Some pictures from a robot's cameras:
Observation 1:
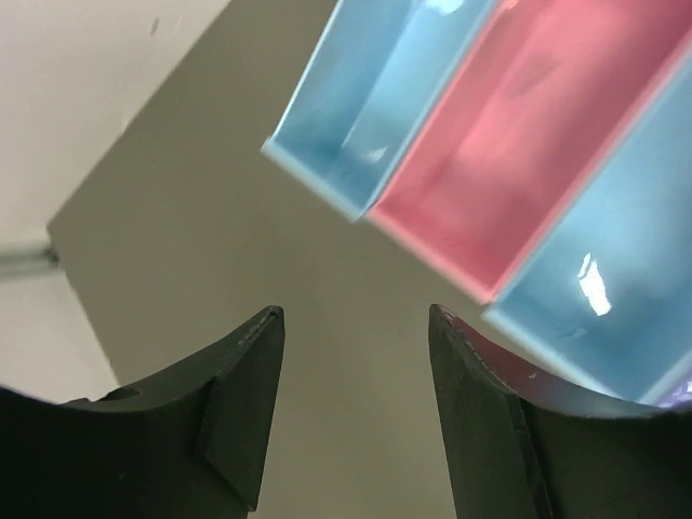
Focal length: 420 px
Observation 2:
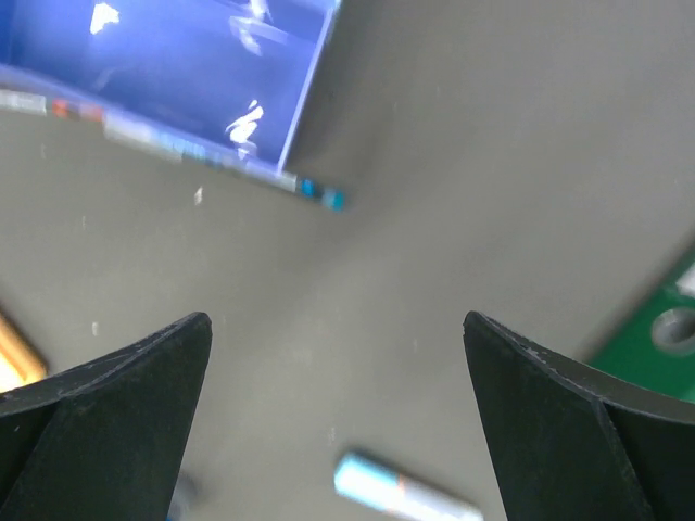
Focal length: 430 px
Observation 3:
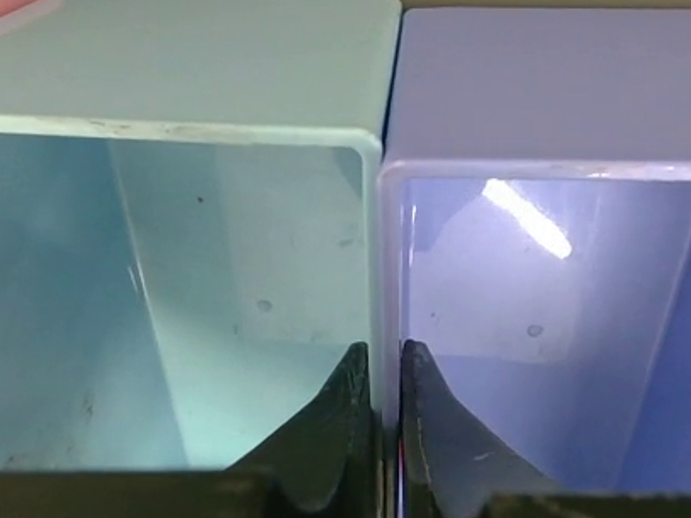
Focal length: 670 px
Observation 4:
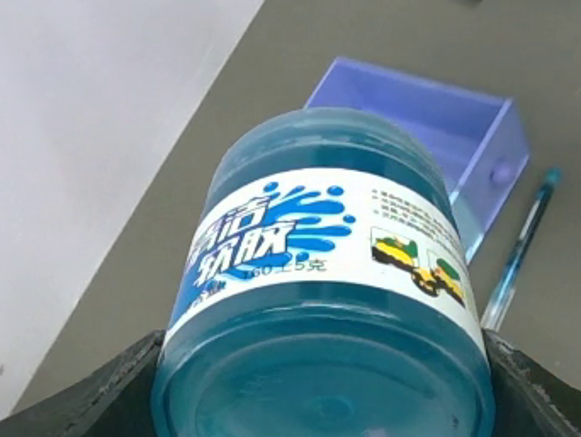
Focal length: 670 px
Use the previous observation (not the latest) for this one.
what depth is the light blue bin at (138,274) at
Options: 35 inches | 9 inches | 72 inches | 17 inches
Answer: 9 inches
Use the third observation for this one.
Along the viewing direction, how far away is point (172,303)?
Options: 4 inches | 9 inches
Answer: 9 inches
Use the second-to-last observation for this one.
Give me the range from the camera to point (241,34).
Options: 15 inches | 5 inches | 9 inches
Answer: 5 inches
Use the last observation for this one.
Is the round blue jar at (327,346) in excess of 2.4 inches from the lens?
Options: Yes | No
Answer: Yes
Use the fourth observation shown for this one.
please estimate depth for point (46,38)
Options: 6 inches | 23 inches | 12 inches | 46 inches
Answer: 23 inches
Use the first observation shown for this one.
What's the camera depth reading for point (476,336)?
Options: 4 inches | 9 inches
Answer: 4 inches
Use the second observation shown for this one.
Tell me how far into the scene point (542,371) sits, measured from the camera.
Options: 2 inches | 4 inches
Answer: 4 inches
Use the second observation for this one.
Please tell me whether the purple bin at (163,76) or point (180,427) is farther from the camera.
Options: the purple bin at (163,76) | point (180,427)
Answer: the purple bin at (163,76)
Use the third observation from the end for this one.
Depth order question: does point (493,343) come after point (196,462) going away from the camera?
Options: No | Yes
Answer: No
